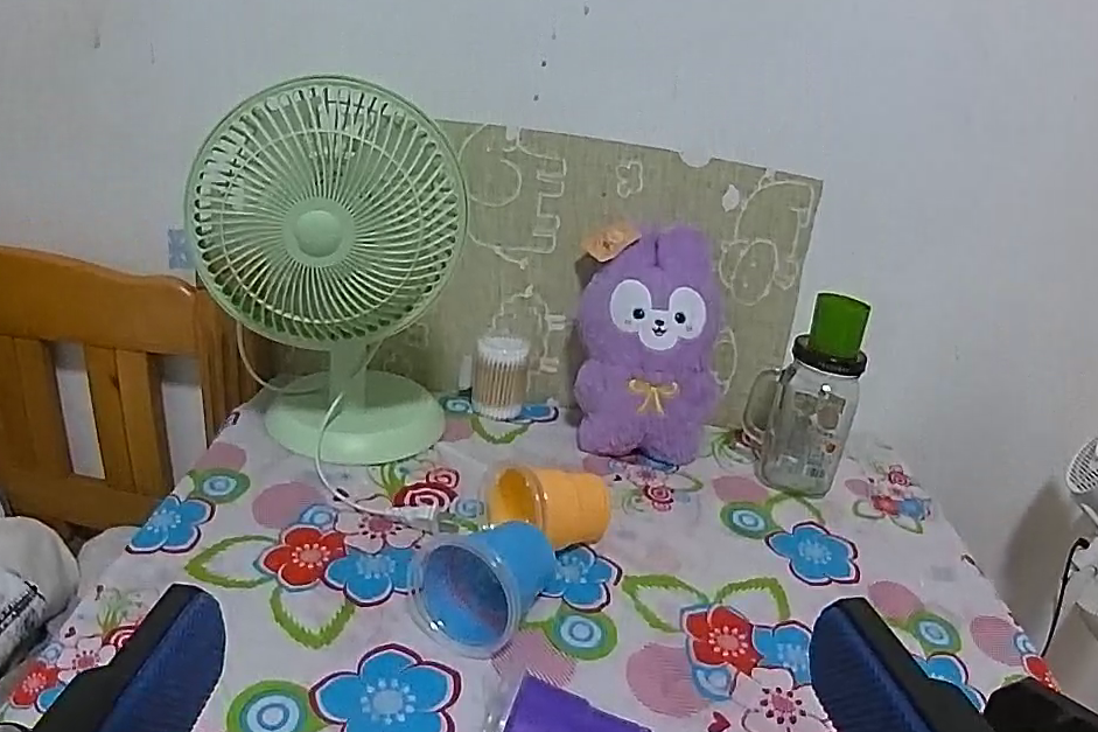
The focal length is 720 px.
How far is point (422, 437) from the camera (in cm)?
66.5
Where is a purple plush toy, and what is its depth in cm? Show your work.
Pixel: (651, 302)
Opposite edges: (648, 229), (648, 452)
Apparent size = 452 - 229 = 223 px
True size ≈ 21.7 cm
Distance from the camera = focal length × true size / apparent size = 720 × 21.7 / 223 = 70.1 cm
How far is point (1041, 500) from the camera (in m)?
0.810
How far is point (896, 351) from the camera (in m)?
0.745
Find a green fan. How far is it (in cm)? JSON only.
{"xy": [327, 196], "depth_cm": 49.0}
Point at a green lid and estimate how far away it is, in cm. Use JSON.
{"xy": [839, 323], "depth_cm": 59.3}
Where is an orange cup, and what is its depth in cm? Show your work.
Pixel: (566, 502)
Opposite edges: (487, 503), (609, 513)
Apparent size = √((609 - 487)² + (513 - 503)²) = 122 px
True size ≈ 9.2 cm
Distance from the camera = focal length × true size / apparent size = 720 × 9.2 / 122 = 54.3 cm
